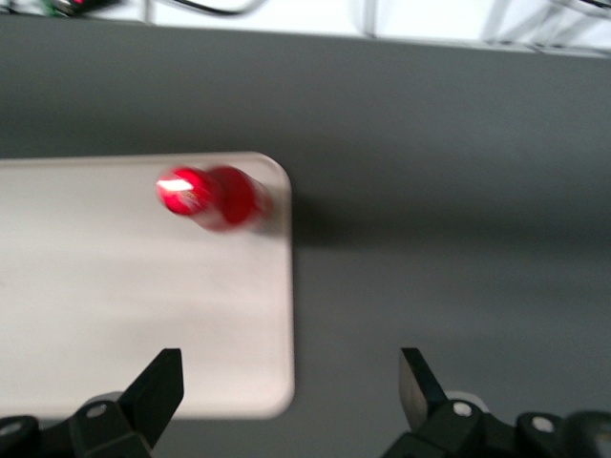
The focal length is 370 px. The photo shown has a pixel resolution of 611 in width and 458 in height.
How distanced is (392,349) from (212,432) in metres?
0.209

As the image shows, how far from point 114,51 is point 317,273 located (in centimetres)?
31.6

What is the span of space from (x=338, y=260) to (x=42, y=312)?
318mm

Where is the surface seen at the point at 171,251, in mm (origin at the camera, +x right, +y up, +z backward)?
(-145, -23, -384)

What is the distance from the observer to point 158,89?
0.383 m

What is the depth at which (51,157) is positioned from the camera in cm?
38.5

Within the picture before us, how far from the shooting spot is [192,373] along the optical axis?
15.08 inches

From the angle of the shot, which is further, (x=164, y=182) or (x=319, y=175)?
(x=319, y=175)

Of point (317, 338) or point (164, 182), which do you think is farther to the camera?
point (317, 338)

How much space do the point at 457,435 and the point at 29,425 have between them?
10.5cm

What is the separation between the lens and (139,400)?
0.107 metres

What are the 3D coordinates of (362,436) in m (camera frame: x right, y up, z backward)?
(0.054, -0.218, -0.383)

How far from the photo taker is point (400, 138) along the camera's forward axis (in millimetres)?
379

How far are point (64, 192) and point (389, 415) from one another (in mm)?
415

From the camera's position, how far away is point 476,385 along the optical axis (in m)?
0.380

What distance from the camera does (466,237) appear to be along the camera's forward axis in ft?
1.242

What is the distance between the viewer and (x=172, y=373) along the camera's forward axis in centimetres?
13.1

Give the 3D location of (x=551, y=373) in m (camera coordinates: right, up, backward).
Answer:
(0.250, -0.150, -0.378)

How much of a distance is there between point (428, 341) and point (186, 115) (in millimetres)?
344

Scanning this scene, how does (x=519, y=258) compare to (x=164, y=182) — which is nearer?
(x=164, y=182)

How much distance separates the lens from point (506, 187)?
1.237 ft
